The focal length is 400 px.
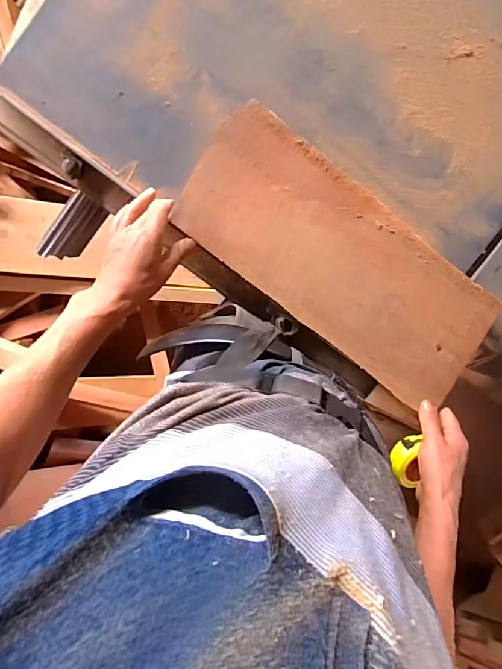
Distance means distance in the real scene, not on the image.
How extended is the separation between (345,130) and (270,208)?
16.8cm

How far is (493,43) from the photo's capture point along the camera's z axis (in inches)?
18.97

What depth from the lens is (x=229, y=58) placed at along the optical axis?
526 millimetres

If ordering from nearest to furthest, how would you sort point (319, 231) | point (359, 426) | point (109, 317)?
point (359, 426) → point (109, 317) → point (319, 231)

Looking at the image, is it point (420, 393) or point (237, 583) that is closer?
point (237, 583)

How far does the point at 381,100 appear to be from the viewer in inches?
20.29

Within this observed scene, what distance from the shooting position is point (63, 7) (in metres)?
0.53

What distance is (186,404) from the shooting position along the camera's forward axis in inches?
14.65

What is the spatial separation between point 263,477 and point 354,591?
83 mm

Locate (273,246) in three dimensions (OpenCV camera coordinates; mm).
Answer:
(32, -124, 535)

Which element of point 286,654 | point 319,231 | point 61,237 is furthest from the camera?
point 61,237

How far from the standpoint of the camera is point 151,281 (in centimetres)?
50.2

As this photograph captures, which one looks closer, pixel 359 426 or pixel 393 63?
pixel 359 426

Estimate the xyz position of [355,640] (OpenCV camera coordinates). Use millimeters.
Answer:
(58, 158, 238)

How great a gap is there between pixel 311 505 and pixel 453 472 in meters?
0.34

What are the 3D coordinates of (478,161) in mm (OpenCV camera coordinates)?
(334, -255, 522)

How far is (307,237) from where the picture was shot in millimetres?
532

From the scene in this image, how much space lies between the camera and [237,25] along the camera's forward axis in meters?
0.52

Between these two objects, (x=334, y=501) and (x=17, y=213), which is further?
(x=17, y=213)

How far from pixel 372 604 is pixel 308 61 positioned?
1.977 ft

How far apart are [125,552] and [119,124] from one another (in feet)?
1.78

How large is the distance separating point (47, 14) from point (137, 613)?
694 millimetres

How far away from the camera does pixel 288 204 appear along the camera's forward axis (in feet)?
1.71
